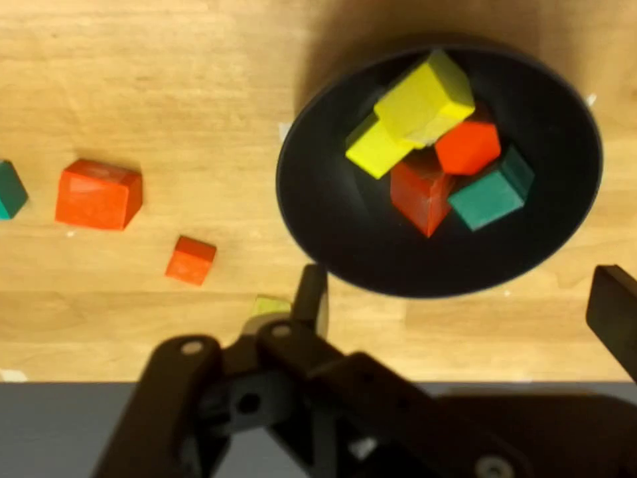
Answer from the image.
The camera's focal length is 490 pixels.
The distance between the lens and the green block at [488, 197] is 29 cm.
In reality, the yellow block at [414, 109] is 5 cm wide.
Measured from the camera, the orange-red block at [470, 147] is 28 cm away.
Between the yellow block at [414, 109] and the black bowl, the nearer to the camera turns out to be the yellow block.
The orange-red block at [470, 147] is roughly 4 cm across.
The z-distance from the camera to the darker red block at [419, 192] is 30 cm.
